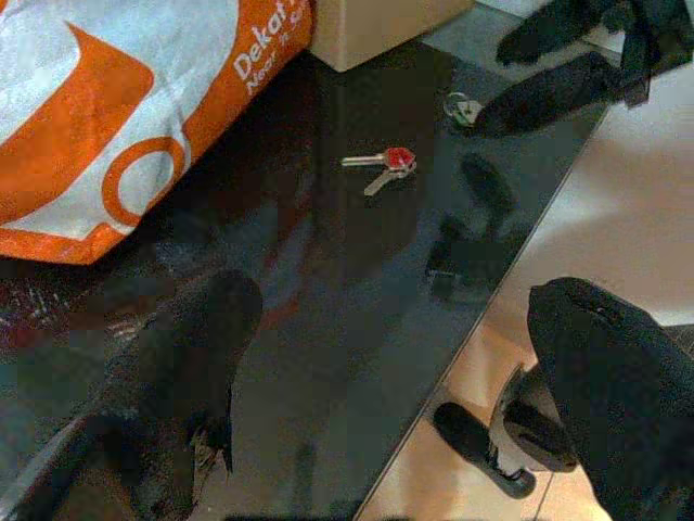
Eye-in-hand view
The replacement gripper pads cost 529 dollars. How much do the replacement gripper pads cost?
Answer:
They cost 529 dollars.
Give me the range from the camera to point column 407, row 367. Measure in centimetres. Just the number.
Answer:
25.5
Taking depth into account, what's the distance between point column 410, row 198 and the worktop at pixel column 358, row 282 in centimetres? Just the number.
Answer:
7.7
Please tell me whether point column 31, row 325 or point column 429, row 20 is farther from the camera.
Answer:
point column 429, row 20
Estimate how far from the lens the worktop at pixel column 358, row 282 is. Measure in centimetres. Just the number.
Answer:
27.9
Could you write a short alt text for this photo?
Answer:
Dark gripper fingers reach over a glossy black surface with small metal items and an orange and white bag on it.
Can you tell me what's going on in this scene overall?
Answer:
Dark gripper fingers come in from the edges over a shiny black surface, where some small metal items lie near a printed bag and a cardboard box. Beyond the edge of the surface, a shoe can be seen on the pale tiled floor below.
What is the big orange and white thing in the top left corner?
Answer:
A printed bag
